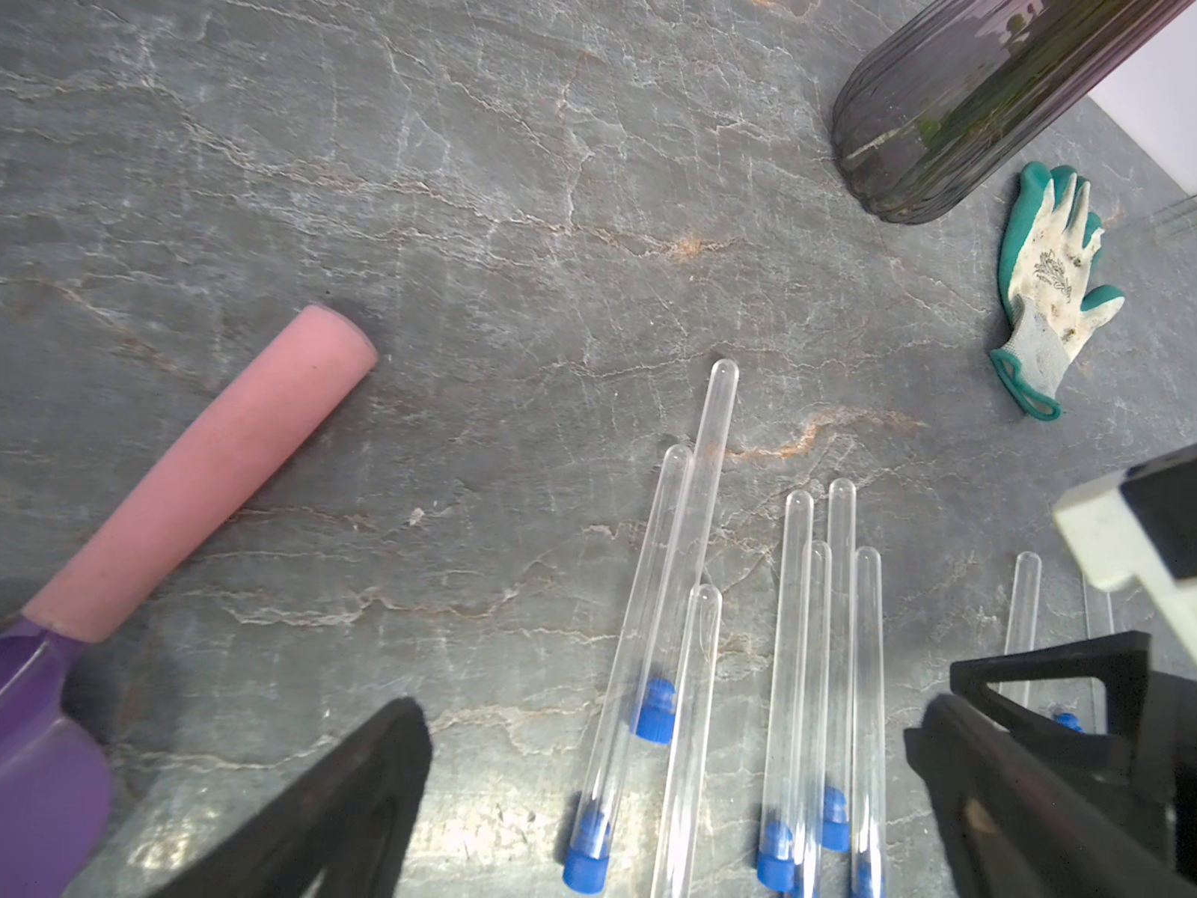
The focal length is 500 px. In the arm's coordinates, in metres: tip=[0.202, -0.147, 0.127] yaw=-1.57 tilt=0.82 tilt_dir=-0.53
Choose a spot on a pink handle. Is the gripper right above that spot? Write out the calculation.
Pink handle: at (254, 425)
Spot straight below the gripper: (522, 645)
Error right in the picture ≈ -0.086 m
Error up in the picture ≈ 0.066 m
Picture right, in the arm's axes = (cos(yaw), sin(yaw)) = (cos(-1.57), sin(-1.57)) = (0.001, -1.000)
Picture up, in the arm's axes = (-sin(yaw), cos(yaw)) = (1.000, 0.001)
Move = error right × picture right + error up × picture up = -0.086 × (0.001, -1.000) + 0.066 × (1.000, 0.001) = (0.066, 0.086) m
Goal = tip + move = (0.202, -0.147) + (0.066, 0.086) = (0.268, -0.061) m
Distance to move = √(0.066² + 0.086²) = 0.108 m
Lined up (within 0.02 m)? 0.108 ≥ 0.02, so no
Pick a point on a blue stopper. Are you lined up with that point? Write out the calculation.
Blue stopper: at (658, 706)
Spot straight below the gripper: (522, 645)
Error right in the picture ≈ 0.053 m
Error up in the picture ≈ -0.024 m
Picture right, in the arm's axes = (cos(yaw), sin(yaw)) = (cos(-1.57), sin(-1.57)) = (0.001, -1.000)
Picture up, in the arm's axes = (-sin(yaw), cos(yaw)) = (1.000, 0.001)
Move = error right × picture right + error up × picture up = 0.053 × (0.001, -1.000) + (-0.024) × (1.000, 0.001) = (-0.024, -0.053) m
Goal = tip + move = (0.202, -0.147) + (-0.024, -0.053) = (0.178, -0.200) m
Distance to move = √((-0.024)² + (-0.053)²) = 0.058 m
Lined up (within 0.02 m)? 0.058 ≥ 0.02, so no
